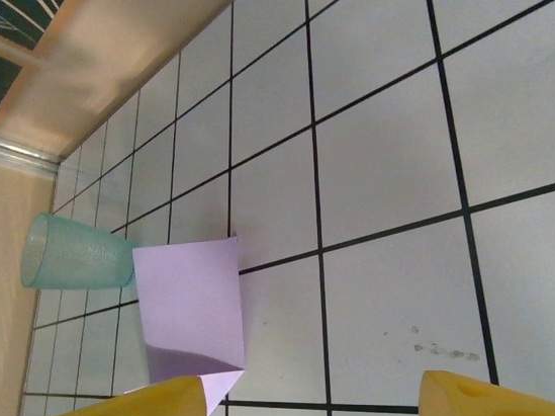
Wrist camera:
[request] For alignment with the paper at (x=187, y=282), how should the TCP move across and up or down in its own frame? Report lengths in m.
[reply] left 0.093 m and down 0.095 m
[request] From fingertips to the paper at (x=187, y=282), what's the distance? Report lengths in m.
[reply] 0.244 m
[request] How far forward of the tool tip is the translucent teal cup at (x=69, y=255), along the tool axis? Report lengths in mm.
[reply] 273 mm
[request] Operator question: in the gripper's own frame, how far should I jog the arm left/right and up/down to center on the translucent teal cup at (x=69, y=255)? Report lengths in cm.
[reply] left 22.8 cm and down 10.7 cm
